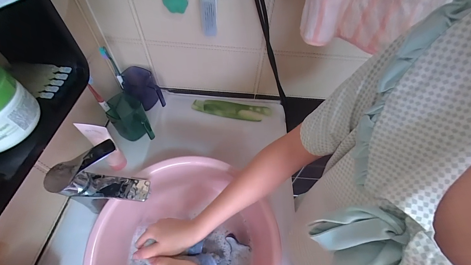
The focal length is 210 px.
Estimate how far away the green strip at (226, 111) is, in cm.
65.9
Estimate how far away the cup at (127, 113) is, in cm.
53.8
